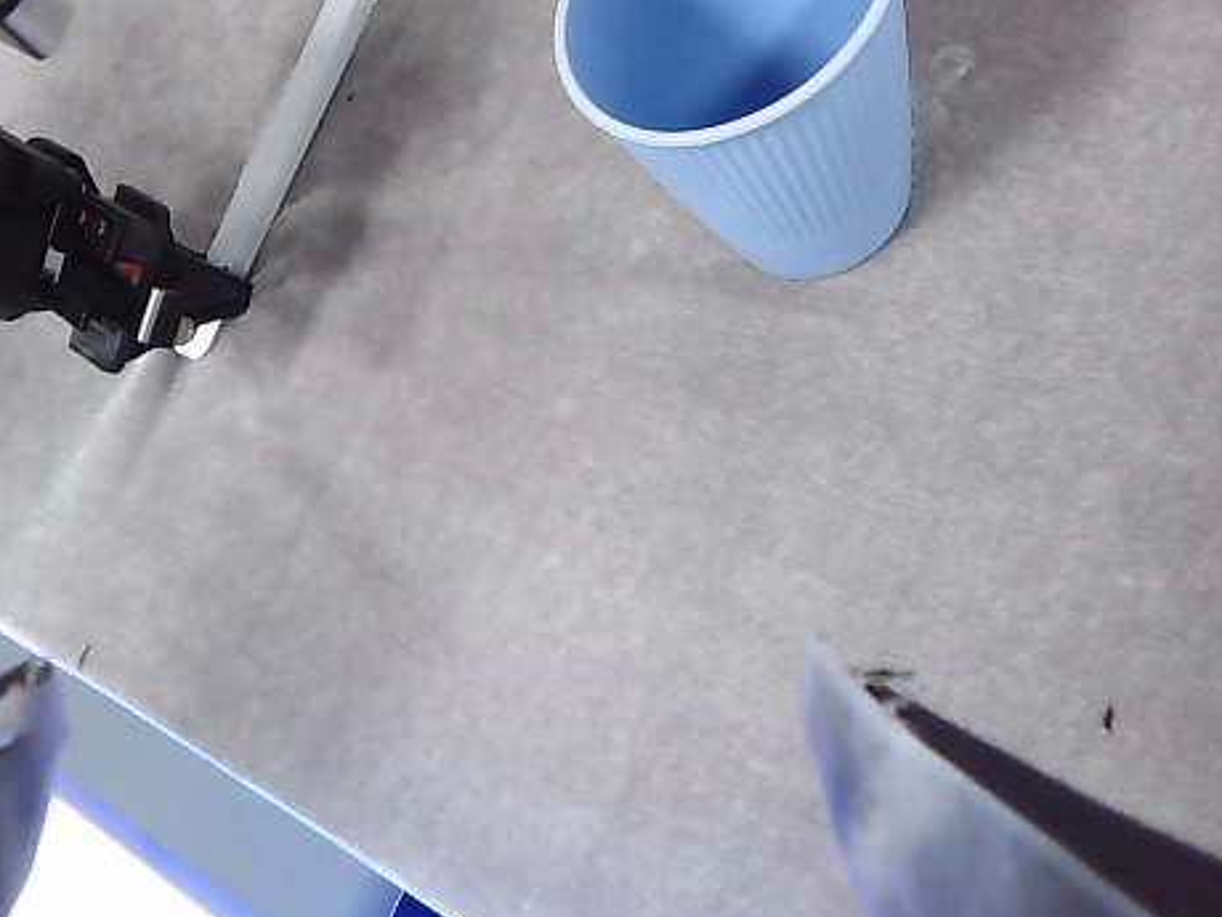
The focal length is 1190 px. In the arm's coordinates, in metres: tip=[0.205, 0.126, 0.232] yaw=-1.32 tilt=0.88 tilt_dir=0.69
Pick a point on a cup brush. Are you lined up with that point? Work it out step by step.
Cup brush: at (304, 104)
Where the gripper would land, going straight down: (816, 860)
Error right in the picture ≈ -0.163 m
Error up in the picture ≈ 0.287 m
Picture right, in the arm's axes = (cos(yaw), sin(yaw)) = (cos(-1.32), sin(-1.32)) = (0.248, -0.969)
Picture up, in the arm's axes = (-sin(yaw), cos(yaw)) = (0.969, 0.248)
Move = error right × picture right + error up × picture up = -0.163 × (0.248, -0.969) + 0.287 × (0.969, 0.248) = (0.238, 0.229) m
Target = tip + move = (0.205, 0.126) + (0.238, 0.229) = (0.443, 0.355) m
Distance to move = √(0.238² + 0.229²) = 0.330 m
Lined up (within 0.02 m)? 0.330 ≥ 0.02, so no
